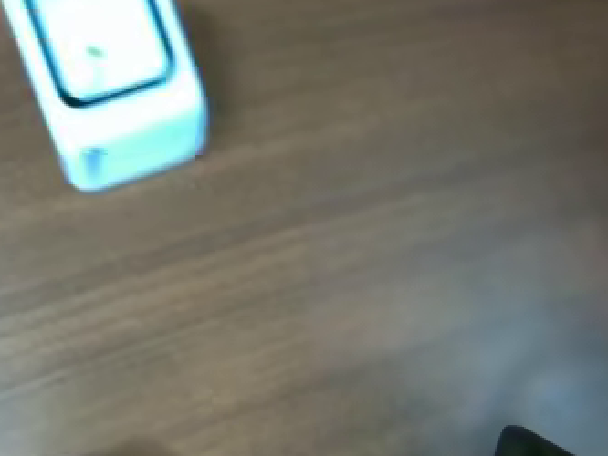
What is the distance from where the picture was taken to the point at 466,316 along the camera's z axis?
0.403 metres

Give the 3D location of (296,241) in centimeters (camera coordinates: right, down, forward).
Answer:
(-0.6, 0.9, 39.3)

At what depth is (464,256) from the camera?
1.368 ft

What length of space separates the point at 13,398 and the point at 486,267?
31.2 centimetres

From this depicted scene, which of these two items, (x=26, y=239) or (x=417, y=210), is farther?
(x=417, y=210)

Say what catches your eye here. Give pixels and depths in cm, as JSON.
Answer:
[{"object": "white scanner", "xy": [106, 57], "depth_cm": 32.4}]

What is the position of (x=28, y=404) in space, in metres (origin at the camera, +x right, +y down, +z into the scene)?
(-0.160, 0.103, 0.321)

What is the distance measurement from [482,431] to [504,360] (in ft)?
0.157

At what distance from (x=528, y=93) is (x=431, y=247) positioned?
148 millimetres

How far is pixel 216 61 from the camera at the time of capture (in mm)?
423

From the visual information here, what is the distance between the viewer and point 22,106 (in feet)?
1.242

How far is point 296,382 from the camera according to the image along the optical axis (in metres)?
0.363

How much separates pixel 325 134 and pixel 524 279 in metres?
0.164

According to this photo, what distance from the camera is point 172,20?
339 millimetres

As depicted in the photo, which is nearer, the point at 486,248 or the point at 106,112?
the point at 106,112

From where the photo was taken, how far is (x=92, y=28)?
1.055 ft

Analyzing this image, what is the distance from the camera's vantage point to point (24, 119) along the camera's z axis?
37.6cm

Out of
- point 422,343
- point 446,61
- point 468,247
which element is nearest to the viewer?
point 422,343
